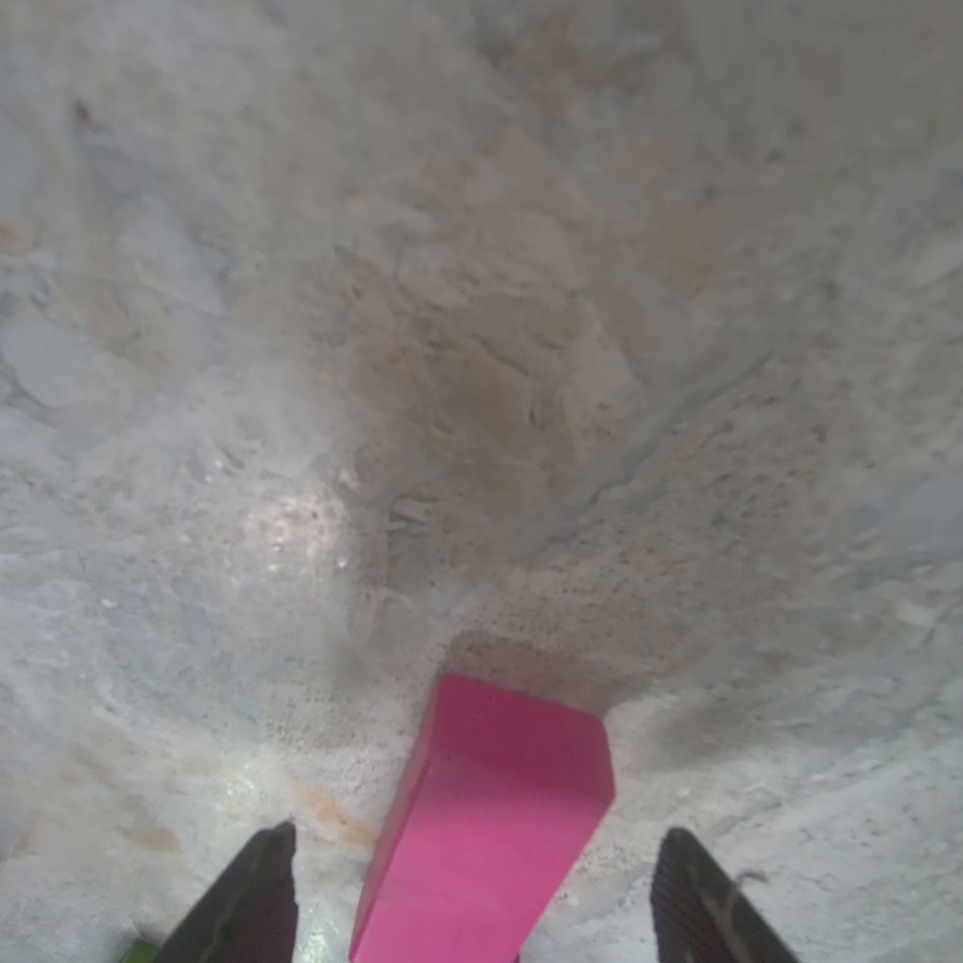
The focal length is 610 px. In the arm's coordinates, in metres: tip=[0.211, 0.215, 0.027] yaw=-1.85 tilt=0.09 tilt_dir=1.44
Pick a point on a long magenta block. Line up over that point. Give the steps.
Long magenta block: at (481, 833)
Spot straight below the gripper: (477, 837)
Offset right in the picture ≈ 0.001 m
Offset up in the picture ≈ 0.001 m
Picture right, in the arm's axes = (cos(yaw), sin(yaw)) = (cos(-1.85), sin(-1.85)) = (-0.276, -0.961)
Picture up, in the arm's axes = (-sin(yaw), cos(yaw)) = (0.961, -0.276)
Move = offset right × picture right + offset up × picture up = 0.001 × (-0.276, -0.961) + 0.001 × (0.961, -0.276) = (0.001, -0.001) m
Target = tip + move = (0.211, 0.215) + (0.001, -0.001) = (0.212, 0.214) m
Distance to move = √(0.001² + (-0.001)²) = 0.001 m
Already lined up (within 0.02 m)? 0.001 < 0.02, so yes
